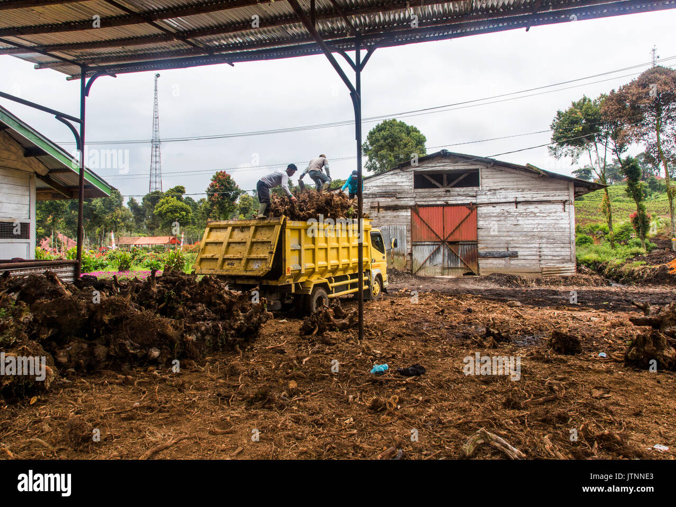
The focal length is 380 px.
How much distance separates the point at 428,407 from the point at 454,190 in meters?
16.7

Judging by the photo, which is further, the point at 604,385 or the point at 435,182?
the point at 435,182

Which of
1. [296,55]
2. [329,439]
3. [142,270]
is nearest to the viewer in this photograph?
[329,439]

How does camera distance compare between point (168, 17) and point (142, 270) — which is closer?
point (168, 17)

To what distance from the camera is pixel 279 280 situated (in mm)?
8039

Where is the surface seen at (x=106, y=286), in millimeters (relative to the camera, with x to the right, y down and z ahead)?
(-4008, 566, 6525)

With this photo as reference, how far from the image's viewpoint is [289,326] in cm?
826

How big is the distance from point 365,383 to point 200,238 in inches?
1718

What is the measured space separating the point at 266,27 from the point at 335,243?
535 cm

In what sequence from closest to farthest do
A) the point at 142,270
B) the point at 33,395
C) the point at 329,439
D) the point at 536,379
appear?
the point at 329,439, the point at 33,395, the point at 536,379, the point at 142,270

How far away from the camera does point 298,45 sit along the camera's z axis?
6.08 m

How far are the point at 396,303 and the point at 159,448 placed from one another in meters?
8.85

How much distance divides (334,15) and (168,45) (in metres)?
2.94

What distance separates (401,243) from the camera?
1980cm

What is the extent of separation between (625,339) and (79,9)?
34.3 feet

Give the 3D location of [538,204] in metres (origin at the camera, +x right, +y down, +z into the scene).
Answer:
(9.69, -2.36, 18.35)

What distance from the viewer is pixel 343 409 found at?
167 inches

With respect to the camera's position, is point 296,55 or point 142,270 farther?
point 142,270

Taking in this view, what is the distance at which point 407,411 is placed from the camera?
415 centimetres

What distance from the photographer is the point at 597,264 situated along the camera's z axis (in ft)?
70.2

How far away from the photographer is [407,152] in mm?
41773

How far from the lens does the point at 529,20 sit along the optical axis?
533cm

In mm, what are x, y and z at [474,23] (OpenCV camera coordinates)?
(1944, -3286, 5420)
